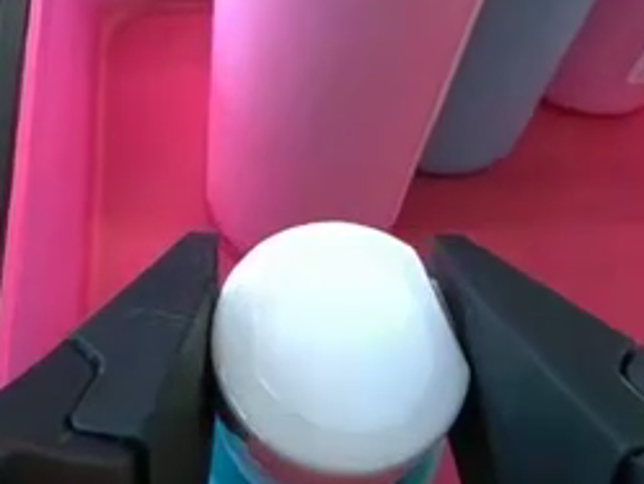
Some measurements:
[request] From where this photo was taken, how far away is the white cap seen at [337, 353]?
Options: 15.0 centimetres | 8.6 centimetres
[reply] 8.6 centimetres
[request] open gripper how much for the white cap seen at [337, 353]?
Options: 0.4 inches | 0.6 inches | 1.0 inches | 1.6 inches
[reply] 1.0 inches
